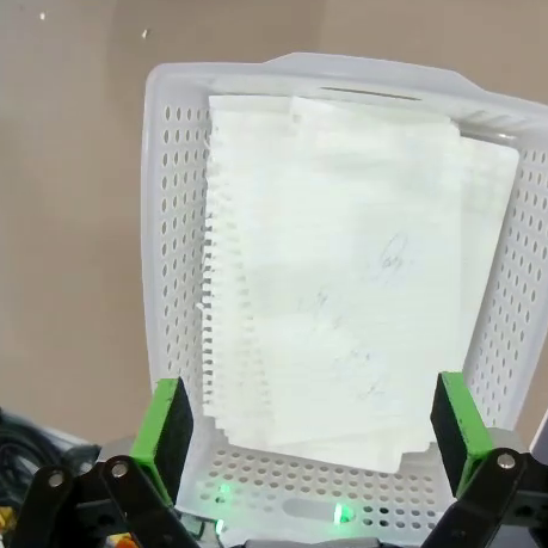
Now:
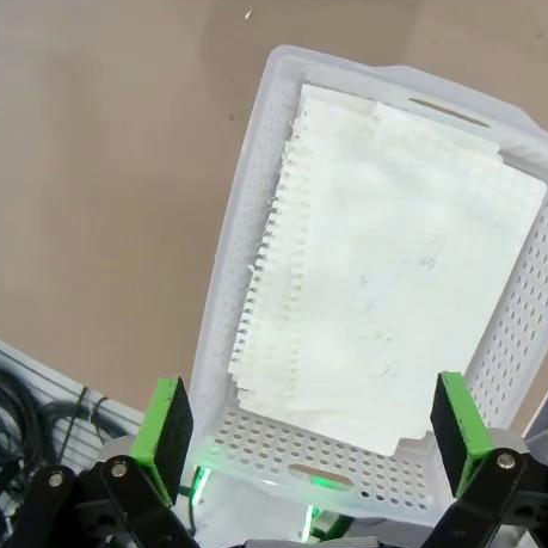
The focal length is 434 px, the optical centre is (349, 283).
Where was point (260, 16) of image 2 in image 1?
[160, 30]
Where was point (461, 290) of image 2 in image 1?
[438, 289]
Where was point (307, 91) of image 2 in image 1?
[215, 102]
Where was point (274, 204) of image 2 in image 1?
[206, 236]
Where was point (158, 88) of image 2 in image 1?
[73, 133]
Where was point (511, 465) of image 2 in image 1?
on the gripper
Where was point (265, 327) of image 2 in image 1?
[229, 364]
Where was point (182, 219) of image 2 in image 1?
[126, 263]
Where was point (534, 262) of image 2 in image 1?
[515, 244]
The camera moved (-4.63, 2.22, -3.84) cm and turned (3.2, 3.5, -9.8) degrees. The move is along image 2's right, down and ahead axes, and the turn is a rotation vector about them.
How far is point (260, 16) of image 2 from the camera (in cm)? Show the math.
Match in image 1: (160, 30)
Lens distortion: too large to triangulate
Estimated depth: about 27.0 cm
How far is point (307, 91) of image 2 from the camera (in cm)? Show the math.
Match in image 1: (215, 102)
Lens distortion: too large to triangulate
Estimated depth: about 26.5 cm
